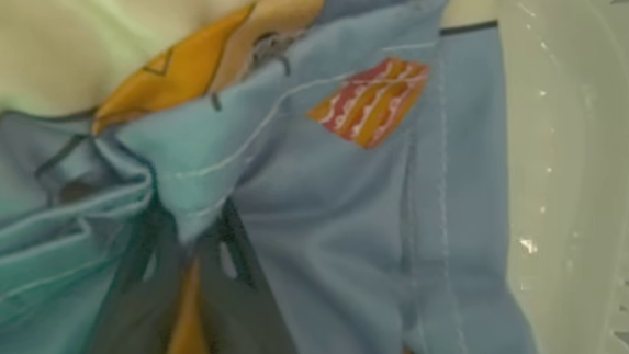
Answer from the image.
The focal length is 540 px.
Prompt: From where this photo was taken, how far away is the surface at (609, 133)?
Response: approx. 12.4 centimeters

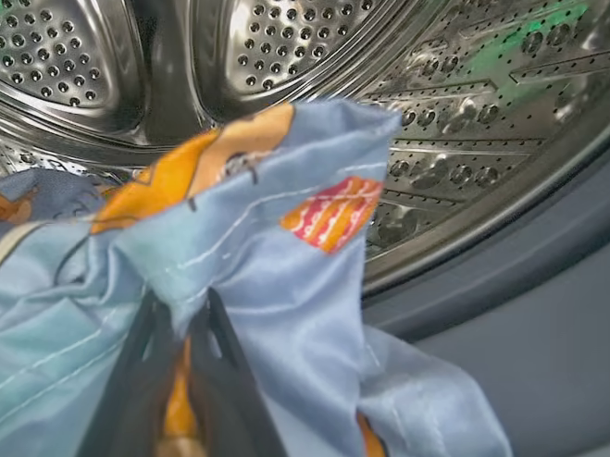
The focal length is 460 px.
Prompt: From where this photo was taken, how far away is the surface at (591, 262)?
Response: approx. 15.3 centimeters

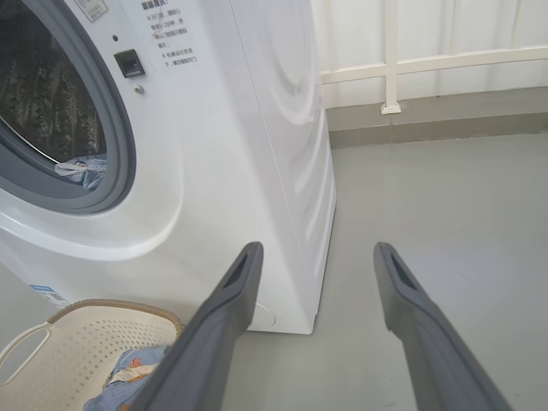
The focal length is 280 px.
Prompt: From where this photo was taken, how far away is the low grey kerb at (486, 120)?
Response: approx. 80.1 centimeters

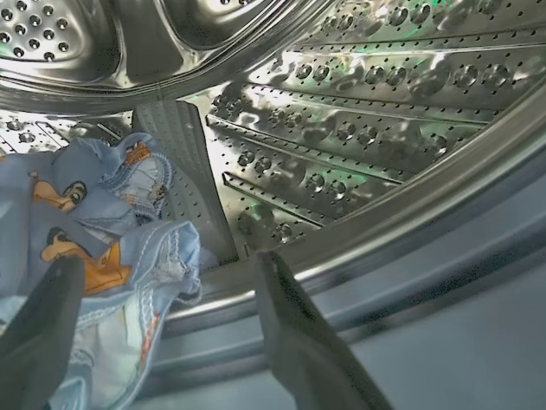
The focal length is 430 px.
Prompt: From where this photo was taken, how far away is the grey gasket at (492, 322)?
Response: approx. 14.0 centimeters

